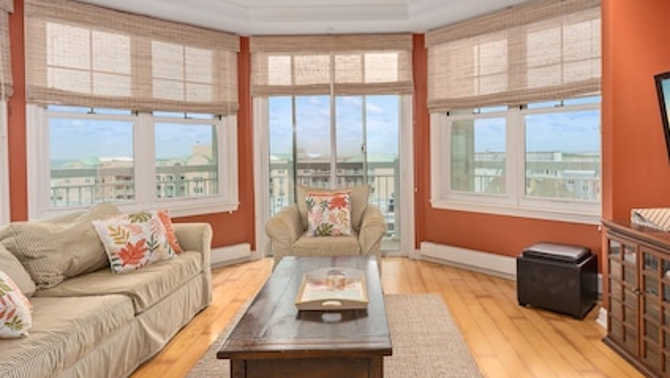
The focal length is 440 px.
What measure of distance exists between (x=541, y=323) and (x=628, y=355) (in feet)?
2.09

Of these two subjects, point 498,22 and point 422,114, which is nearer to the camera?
point 498,22

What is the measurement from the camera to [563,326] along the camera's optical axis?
9.91 feet

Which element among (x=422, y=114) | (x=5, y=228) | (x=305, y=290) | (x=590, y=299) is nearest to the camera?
(x=305, y=290)

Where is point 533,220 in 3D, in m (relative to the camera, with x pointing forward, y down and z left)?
(3.91, 0.28, -1.82)

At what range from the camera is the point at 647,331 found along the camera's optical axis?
2337 millimetres

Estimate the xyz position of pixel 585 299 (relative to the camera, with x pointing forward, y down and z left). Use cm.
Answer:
(312, 80, -182)

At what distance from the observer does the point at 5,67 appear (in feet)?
11.8

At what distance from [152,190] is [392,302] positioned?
2.62 meters

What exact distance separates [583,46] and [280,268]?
2.96 meters

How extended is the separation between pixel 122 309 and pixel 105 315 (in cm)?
15

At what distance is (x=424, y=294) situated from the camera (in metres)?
3.74

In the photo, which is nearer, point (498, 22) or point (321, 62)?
point (498, 22)

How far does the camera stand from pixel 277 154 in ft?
16.7

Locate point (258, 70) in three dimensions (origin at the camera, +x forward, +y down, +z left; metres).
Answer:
(4.87, -1.33, 0.84)

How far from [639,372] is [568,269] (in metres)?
0.86

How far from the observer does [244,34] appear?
189 inches

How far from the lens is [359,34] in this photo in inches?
185

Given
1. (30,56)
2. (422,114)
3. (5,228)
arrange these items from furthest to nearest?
1. (422,114)
2. (30,56)
3. (5,228)

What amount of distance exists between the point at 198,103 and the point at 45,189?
1538 millimetres

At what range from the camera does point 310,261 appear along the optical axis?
312 centimetres

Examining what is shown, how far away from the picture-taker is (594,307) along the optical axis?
326 centimetres

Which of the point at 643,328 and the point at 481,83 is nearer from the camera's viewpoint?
the point at 643,328
